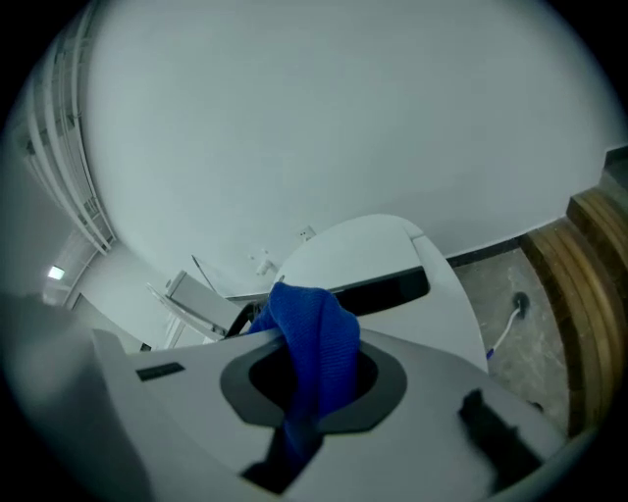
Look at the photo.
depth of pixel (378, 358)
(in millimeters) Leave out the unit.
63

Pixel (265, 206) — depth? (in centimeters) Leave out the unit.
55.1

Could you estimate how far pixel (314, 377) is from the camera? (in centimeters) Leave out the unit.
7.2

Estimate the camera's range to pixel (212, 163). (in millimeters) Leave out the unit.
441

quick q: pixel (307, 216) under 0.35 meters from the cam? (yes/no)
No

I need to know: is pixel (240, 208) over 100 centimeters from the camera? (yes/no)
No

